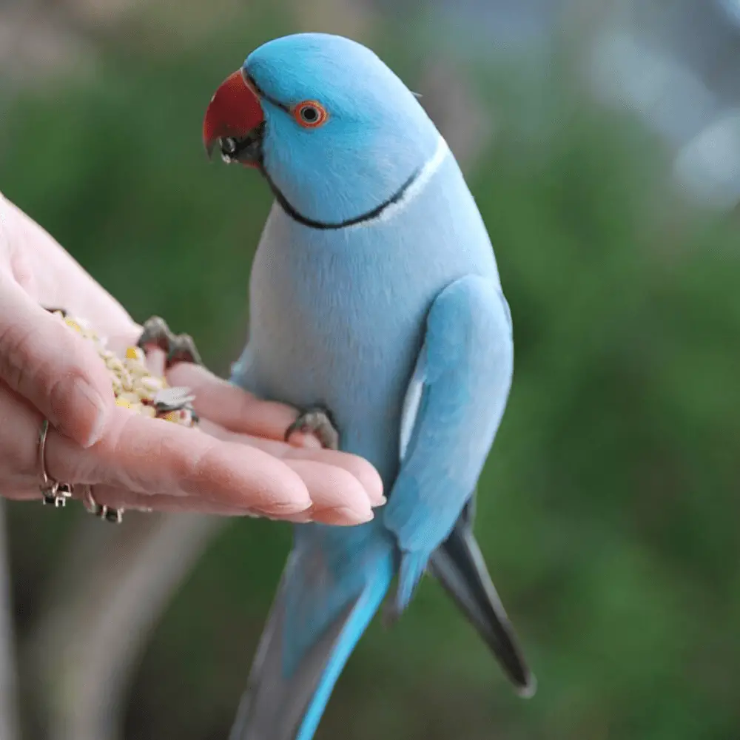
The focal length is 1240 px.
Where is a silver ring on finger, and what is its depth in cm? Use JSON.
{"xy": [48, 482], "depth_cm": 29.7}
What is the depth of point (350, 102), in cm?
28.1
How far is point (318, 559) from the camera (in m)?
0.33
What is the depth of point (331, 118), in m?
0.28
